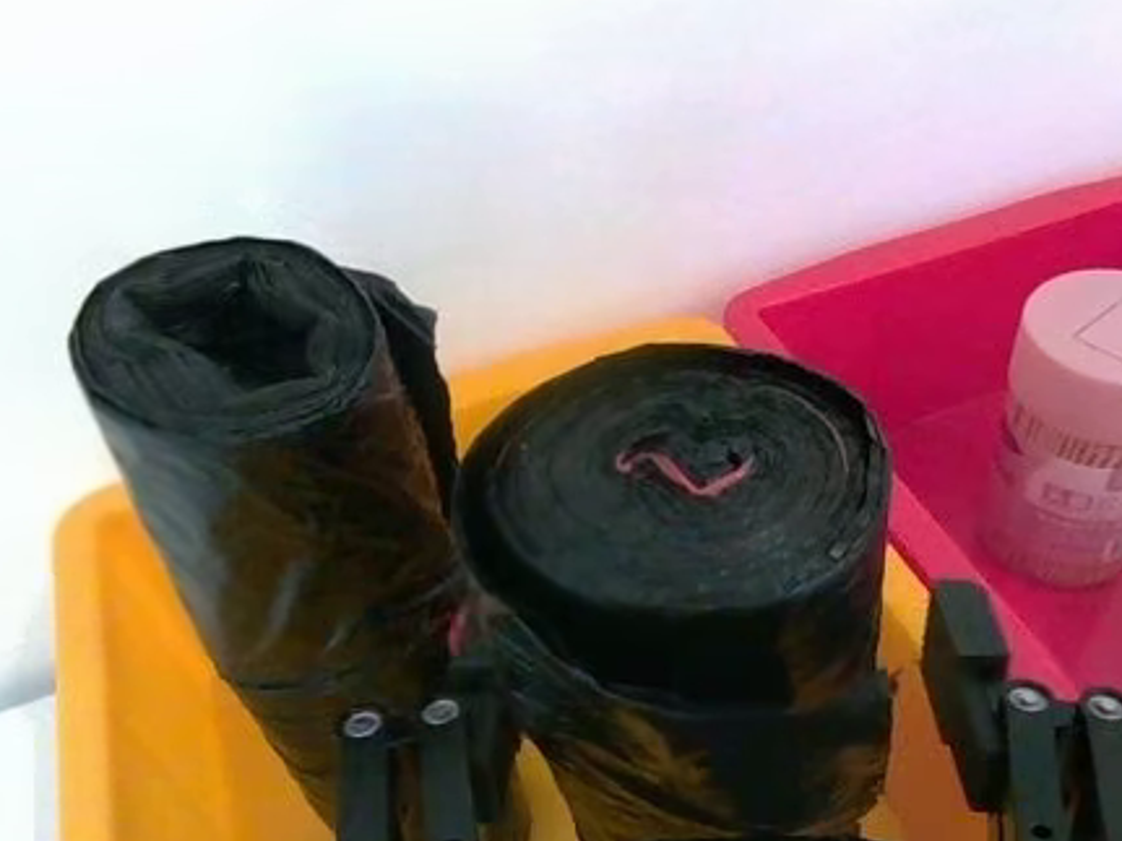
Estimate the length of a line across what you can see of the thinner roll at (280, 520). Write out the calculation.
Physical size ≈ 4.9 cm
Edge pixels: (169, 576), (450, 435)
Apparent size = sqrt((450 - 169)^2 + (576 - 435)^2) = 314 px
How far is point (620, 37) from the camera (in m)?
0.25
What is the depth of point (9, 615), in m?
0.26
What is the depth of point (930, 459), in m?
0.36
